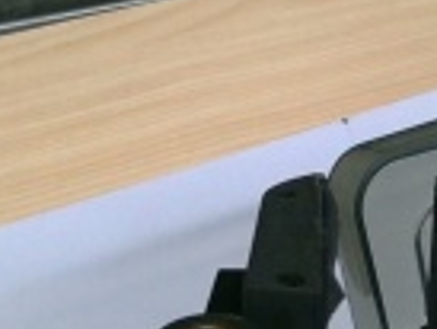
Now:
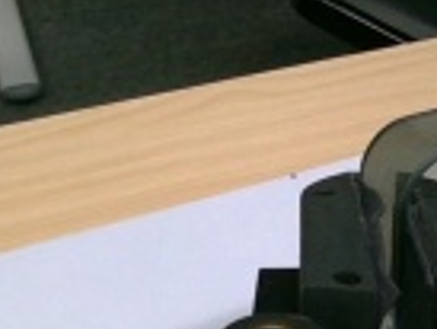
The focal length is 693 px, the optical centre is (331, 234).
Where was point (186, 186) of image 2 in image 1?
[211, 124]
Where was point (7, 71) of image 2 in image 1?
out of view
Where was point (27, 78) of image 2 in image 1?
out of view
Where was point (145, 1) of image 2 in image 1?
out of view
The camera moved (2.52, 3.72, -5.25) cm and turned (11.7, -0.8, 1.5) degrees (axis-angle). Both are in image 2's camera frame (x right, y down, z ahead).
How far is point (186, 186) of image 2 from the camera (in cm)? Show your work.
Match in image 1: (211, 124)
Lens distortion: small
Corrected for the turn = (211, 124) rotated by (-11.7, 0.8, -1.5) degrees = (221, 270)
Disparity in y = 270 - 186 = 84 px
Pixels from centre = 270 - 234 = 36 px
Depth = (focal length * move down - pixels from centre * move ahead) / disparity = (693 * 3.72 - 36 * (-5.25)) / 84 = (2577.96 - (-189)) / 84 = 2766.96 / 84 = 32.9 cm
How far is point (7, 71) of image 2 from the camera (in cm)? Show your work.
Match in image 1: out of view, so can't triangulate
Depth by eye: about 127.2 cm
